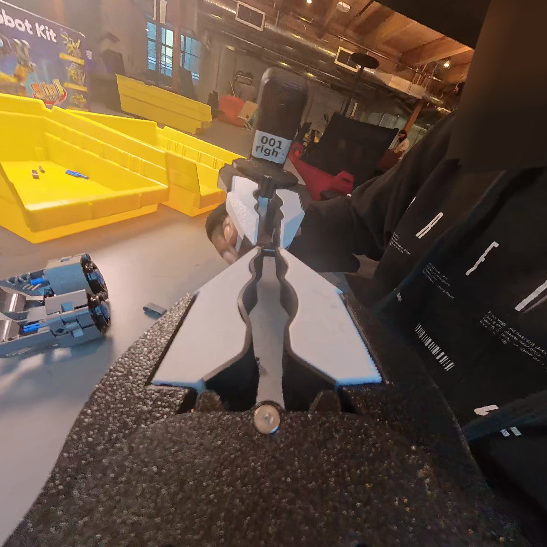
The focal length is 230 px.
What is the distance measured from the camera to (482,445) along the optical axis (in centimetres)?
16.3

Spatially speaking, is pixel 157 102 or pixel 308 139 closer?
pixel 157 102

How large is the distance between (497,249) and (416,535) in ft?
0.73

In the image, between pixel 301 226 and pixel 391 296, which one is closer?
pixel 391 296

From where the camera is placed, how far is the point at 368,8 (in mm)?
3914

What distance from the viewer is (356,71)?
475.2cm

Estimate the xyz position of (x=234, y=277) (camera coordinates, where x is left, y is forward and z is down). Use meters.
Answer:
(0.018, 0.106, 0.002)

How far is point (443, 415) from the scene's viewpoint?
2.23 inches

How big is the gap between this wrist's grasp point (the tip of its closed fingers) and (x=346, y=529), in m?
0.13

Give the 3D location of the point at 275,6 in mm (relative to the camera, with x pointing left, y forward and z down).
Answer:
(-35, 4290, -4999)

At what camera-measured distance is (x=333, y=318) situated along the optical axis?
85 millimetres

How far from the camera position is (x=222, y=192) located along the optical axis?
468mm

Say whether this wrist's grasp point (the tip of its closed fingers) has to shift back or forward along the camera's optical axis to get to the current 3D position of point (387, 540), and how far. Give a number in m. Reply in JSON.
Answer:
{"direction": "back", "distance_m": 0.116}

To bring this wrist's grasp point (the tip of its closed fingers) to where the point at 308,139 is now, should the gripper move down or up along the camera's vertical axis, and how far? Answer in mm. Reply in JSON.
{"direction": "up", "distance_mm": 2315}

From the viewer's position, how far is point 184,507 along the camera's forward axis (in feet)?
0.13

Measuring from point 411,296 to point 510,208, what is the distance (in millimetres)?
108

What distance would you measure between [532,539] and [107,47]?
13.983 ft

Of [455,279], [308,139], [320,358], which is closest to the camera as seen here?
[320,358]

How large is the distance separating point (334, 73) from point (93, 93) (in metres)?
5.86

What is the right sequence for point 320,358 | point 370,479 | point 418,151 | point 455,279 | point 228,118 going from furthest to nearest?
point 228,118 > point 418,151 > point 455,279 > point 320,358 > point 370,479

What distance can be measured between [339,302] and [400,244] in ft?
0.77

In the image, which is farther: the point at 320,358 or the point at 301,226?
the point at 301,226

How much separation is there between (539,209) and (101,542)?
273 mm

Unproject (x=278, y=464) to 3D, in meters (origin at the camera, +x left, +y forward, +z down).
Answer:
(-0.001, 0.045, 0.038)

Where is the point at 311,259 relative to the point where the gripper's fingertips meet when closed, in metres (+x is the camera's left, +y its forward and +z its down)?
(-0.069, 0.260, -0.010)

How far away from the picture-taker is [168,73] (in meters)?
3.95

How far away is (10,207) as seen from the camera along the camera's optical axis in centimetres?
24.3
